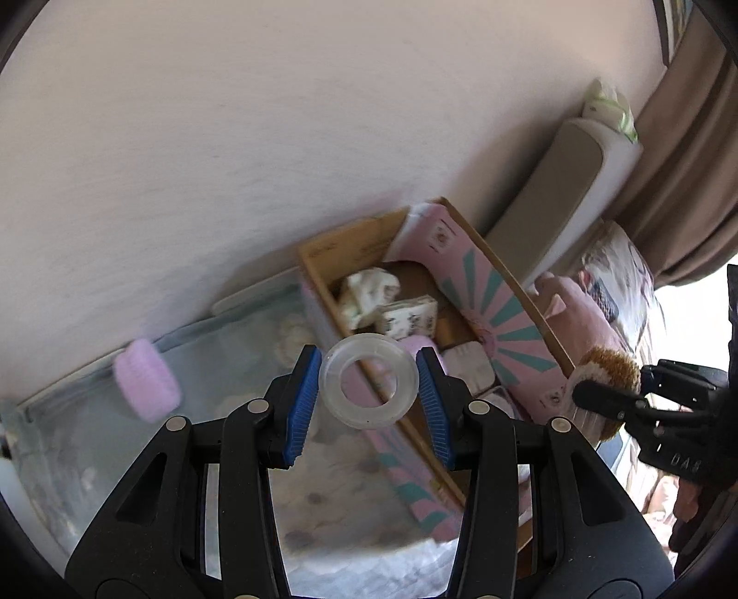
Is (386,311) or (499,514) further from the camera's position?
(386,311)

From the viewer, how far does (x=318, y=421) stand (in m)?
0.29

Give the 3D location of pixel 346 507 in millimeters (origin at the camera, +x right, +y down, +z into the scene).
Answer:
(-24, 225, 242)

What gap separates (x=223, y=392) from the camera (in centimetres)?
27.9

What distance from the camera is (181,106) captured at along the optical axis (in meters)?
0.10

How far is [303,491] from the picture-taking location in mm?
244

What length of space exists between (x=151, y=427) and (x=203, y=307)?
0.17 m

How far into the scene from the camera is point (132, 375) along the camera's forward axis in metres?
0.21

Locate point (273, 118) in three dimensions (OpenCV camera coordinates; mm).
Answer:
(-61, -115, 148)

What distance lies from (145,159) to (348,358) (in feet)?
0.55

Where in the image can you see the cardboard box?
[323,286]

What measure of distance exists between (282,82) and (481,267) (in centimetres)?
26.1

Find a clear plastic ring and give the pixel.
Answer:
(369, 381)

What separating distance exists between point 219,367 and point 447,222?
1.030 feet

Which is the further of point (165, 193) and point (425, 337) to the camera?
point (425, 337)

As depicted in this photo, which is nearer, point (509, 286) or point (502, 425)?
point (502, 425)

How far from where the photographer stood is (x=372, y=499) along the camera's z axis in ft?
0.83

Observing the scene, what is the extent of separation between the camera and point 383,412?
0.12 meters

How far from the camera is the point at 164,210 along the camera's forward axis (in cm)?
15.3
